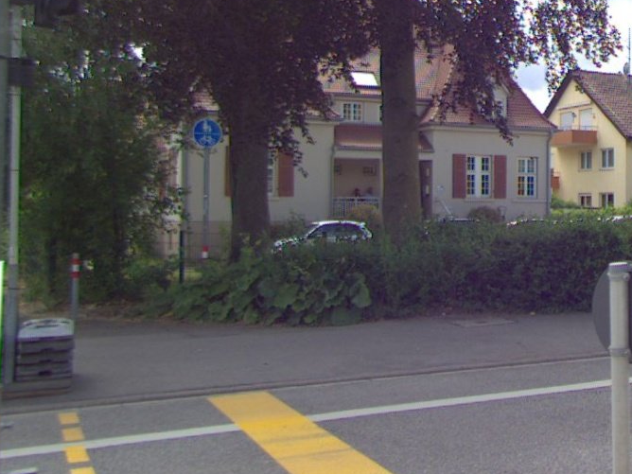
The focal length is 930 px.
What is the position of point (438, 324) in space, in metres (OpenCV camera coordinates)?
(1.45, 1.01, 11.15)

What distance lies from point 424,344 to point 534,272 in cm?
303

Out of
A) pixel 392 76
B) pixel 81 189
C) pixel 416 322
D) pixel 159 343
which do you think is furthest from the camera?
pixel 392 76

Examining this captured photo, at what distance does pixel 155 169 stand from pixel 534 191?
25.9 meters

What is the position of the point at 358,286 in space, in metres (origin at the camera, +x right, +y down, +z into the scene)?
(0.57, 0.61, 12.39)

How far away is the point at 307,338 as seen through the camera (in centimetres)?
1062

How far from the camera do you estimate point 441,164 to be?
3853 cm

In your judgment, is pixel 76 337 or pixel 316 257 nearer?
pixel 76 337

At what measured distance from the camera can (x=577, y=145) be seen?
60.0m

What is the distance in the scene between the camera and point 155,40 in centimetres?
1442

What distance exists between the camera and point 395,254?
1291cm

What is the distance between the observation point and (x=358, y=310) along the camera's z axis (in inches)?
491

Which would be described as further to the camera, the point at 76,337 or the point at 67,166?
the point at 67,166

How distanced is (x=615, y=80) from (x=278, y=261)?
51.8 m

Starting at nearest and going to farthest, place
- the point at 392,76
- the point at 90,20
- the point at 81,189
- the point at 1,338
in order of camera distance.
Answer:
1. the point at 1,338
2. the point at 90,20
3. the point at 81,189
4. the point at 392,76

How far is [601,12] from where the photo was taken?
17.7m

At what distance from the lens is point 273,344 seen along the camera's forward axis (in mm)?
10347

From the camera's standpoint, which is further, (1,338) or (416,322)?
(416,322)

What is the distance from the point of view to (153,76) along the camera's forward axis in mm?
14457

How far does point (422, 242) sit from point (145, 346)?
15.1 ft

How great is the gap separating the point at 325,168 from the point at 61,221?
68.2 feet

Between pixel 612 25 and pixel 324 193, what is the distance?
2051 cm

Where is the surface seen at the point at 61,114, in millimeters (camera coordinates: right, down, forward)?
(-3664, -1782, 15307)
